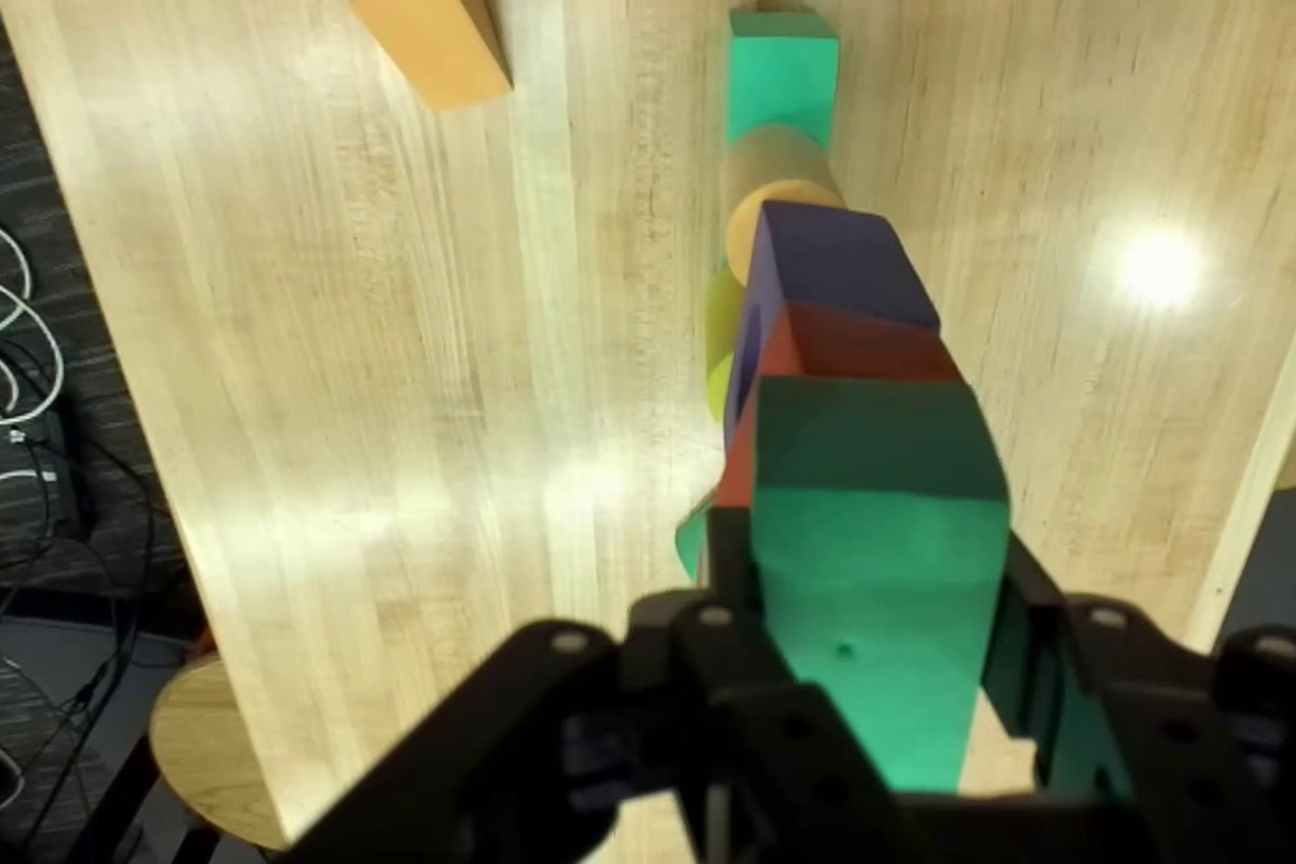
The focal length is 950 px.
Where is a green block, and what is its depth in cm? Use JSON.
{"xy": [781, 60], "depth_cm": 32.9}
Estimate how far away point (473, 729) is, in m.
0.101
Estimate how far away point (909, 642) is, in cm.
15.0
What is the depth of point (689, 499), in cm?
51.6
